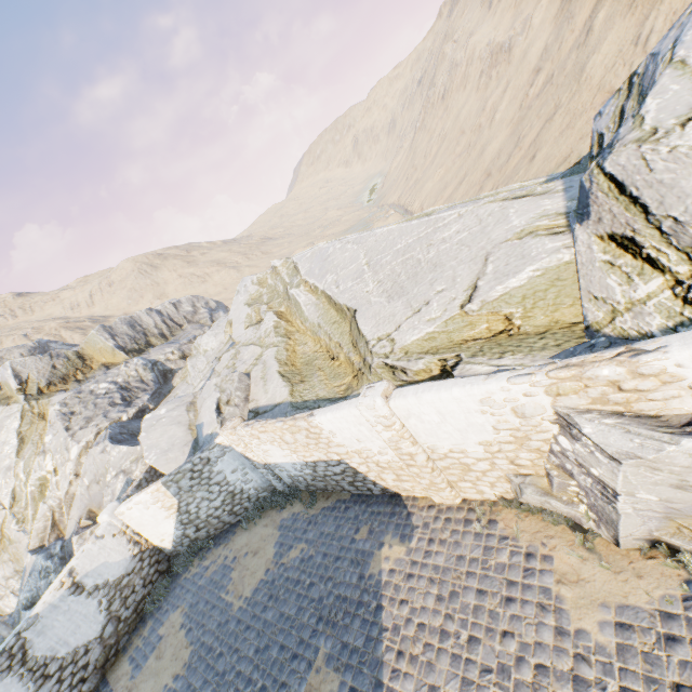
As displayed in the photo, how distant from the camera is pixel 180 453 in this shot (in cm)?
1382

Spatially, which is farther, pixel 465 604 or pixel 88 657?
pixel 88 657

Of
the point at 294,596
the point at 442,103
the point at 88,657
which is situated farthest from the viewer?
the point at 442,103

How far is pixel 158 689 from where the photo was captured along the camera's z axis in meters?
8.80

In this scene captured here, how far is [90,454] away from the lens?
59.9 ft

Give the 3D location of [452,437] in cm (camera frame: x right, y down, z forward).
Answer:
(200, 172, 650)

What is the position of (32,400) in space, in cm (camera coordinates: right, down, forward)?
(-2375, 414, 2625)

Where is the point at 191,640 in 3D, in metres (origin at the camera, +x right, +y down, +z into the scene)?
(-4.19, 8.02, 9.41)

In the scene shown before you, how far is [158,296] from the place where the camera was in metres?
69.1

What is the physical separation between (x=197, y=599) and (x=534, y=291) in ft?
42.1

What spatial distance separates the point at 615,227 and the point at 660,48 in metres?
4.06

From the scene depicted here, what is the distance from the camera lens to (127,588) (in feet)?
38.7

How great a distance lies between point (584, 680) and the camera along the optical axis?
4.48 m

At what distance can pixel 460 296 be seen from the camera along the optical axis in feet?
27.6

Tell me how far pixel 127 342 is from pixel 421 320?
29.8 meters

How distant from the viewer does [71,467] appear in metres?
18.9

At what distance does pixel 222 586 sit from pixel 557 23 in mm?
59254

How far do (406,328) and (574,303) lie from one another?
379 centimetres

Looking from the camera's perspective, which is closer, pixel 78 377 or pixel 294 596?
pixel 294 596

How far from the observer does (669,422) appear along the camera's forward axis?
432 centimetres

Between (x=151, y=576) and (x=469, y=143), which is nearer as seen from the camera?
(x=151, y=576)

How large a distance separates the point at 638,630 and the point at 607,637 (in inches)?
15.3

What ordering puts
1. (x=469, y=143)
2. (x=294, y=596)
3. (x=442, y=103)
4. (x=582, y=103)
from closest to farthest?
(x=294, y=596), (x=582, y=103), (x=469, y=143), (x=442, y=103)
